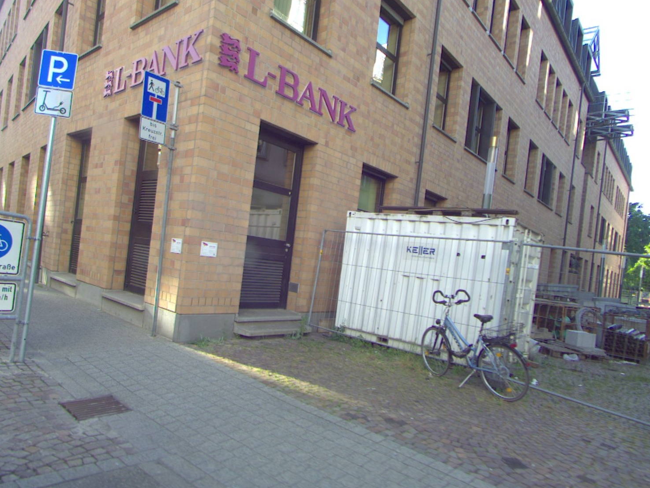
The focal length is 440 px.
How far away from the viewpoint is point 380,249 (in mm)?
8041

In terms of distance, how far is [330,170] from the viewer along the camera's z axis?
8.69 m

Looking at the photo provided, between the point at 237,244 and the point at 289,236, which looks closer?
the point at 237,244

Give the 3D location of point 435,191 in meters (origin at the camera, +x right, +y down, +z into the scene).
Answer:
(3.05, -1.38, 12.30)

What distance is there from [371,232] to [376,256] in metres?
0.47

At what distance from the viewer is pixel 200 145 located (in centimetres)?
639

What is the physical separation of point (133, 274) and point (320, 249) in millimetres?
3618

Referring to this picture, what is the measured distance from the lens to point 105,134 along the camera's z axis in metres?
8.58

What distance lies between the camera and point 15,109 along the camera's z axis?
1648cm

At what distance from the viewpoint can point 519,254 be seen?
22.6ft

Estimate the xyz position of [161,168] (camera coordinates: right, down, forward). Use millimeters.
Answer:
(-2654, -1172, 6970)

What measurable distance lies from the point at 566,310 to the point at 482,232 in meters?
6.36

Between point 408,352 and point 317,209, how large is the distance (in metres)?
3.10

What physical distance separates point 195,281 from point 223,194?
4.51 feet

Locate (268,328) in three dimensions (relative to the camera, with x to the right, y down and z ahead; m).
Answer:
(-0.98, 1.41, 7.41)

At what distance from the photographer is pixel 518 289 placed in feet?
23.1

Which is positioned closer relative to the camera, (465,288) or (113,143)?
(465,288)

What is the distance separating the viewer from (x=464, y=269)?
23.3 ft

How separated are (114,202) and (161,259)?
2.35 meters

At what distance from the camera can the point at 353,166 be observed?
30.5 feet

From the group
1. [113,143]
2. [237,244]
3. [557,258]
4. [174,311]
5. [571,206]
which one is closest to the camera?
[174,311]

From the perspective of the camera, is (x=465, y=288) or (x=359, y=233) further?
(x=359, y=233)

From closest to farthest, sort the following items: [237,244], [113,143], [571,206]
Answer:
[237,244] → [113,143] → [571,206]
